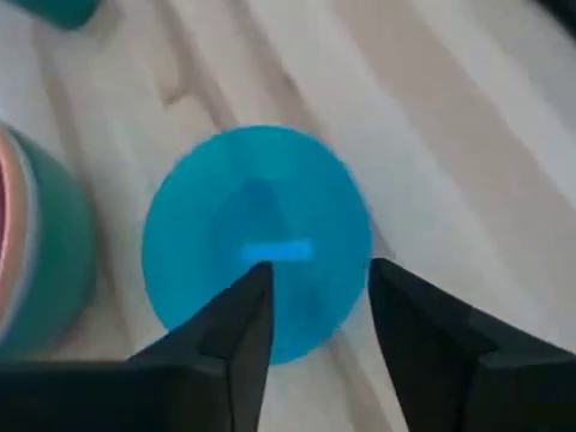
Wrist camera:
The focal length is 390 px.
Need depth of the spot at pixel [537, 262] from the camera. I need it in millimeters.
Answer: 189 millimeters
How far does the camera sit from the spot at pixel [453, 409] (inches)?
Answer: 2.5 inches
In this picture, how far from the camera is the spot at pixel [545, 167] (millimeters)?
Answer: 197 millimeters
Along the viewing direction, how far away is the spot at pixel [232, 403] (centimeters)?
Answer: 6.1 centimeters
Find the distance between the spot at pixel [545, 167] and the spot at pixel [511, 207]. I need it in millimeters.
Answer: 27 millimeters
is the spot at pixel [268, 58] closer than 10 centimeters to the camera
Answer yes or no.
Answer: no
